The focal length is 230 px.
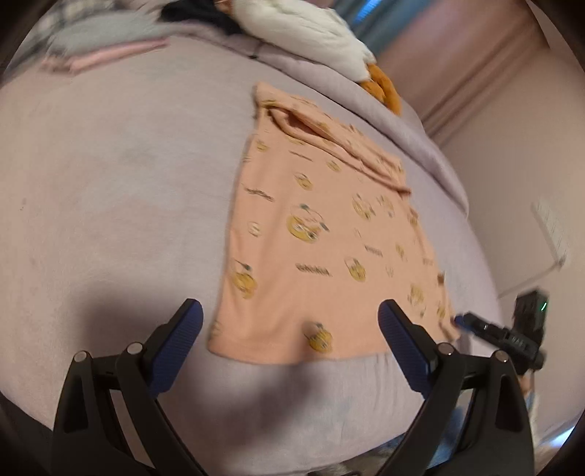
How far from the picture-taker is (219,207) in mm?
171

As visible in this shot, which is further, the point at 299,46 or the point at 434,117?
the point at 434,117

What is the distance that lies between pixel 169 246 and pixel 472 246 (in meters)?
0.87

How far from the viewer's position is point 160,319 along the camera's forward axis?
10.7 cm

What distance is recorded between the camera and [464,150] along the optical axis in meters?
1.17

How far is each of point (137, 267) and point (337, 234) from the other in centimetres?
18.1

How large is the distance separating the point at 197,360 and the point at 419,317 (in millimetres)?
246

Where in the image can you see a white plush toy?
[303, 33]

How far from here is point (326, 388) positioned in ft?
0.44

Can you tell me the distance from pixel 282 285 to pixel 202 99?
0.852 ft

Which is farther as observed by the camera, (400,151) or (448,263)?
(400,151)

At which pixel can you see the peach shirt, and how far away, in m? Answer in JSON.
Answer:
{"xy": [322, 249], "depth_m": 0.203}

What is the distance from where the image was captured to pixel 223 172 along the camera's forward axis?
0.19m

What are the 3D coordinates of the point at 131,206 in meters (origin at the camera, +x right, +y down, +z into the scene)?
(-0.116, -0.023, 0.128)

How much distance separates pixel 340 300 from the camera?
18.1cm

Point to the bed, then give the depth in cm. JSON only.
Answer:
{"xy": [109, 190], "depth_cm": 12.3}

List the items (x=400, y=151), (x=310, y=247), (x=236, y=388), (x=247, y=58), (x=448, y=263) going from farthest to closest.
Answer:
1. (x=400, y=151)
2. (x=247, y=58)
3. (x=448, y=263)
4. (x=310, y=247)
5. (x=236, y=388)

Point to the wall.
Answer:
[512, 164]

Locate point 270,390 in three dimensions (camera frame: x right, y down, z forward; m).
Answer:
(-0.014, 0.094, 0.115)

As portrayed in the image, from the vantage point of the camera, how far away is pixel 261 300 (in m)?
0.15

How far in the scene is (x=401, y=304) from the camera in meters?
0.22
